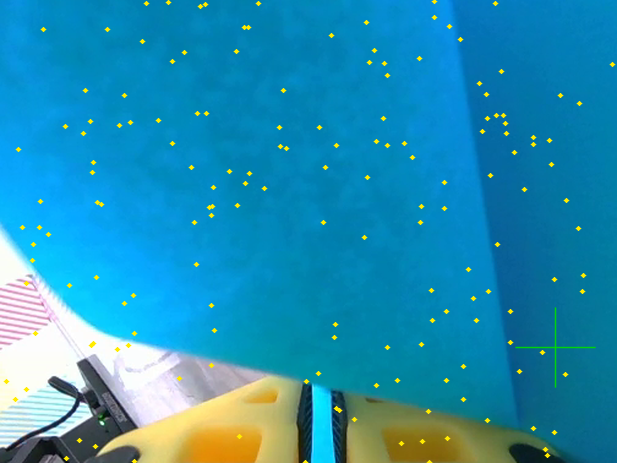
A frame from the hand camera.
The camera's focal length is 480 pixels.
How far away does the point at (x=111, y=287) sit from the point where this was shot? 2.4 inches.
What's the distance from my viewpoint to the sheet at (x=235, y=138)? 2.0 inches.
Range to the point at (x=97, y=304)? 2.4 inches.
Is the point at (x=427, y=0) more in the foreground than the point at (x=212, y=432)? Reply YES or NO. YES.
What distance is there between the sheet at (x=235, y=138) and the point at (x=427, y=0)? 0.9 inches.
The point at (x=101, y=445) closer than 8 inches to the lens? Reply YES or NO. NO.
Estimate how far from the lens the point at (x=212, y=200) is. 2.2 inches.
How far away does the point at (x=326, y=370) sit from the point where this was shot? 2.6 inches.
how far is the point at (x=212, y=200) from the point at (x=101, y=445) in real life 17.5 inches.
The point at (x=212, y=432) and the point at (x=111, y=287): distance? 1.1 inches.
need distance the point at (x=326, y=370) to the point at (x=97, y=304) 1.2 inches.
